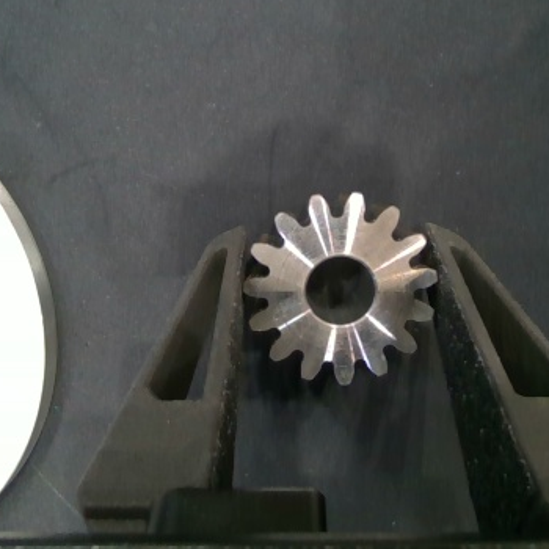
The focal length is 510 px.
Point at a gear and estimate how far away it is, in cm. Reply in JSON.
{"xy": [361, 300], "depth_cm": 11.9}
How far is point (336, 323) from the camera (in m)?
0.117
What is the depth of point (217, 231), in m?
0.133
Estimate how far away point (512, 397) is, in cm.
7.6
